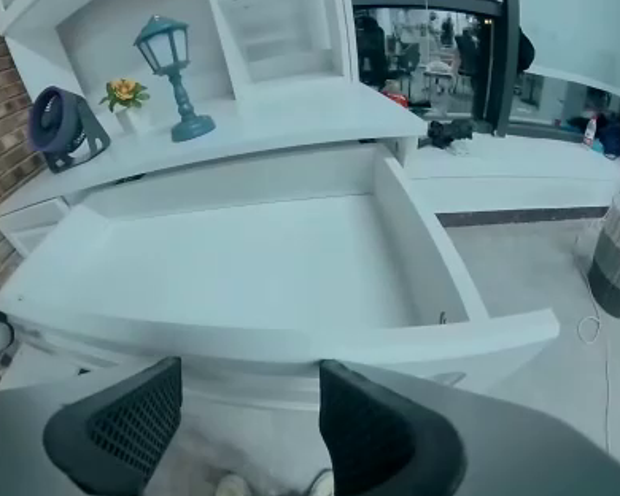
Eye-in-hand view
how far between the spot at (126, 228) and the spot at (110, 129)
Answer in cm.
57.1 cm.
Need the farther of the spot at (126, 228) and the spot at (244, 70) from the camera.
The spot at (244, 70).
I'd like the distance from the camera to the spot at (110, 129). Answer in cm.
60.8 cm.
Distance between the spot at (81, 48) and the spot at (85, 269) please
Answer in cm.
97.2 cm.
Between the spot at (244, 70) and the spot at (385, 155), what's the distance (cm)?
51.1 cm.
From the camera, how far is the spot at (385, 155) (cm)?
30.9 cm.
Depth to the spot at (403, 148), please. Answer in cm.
30.2 cm.
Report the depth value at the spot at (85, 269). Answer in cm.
29.4 cm.
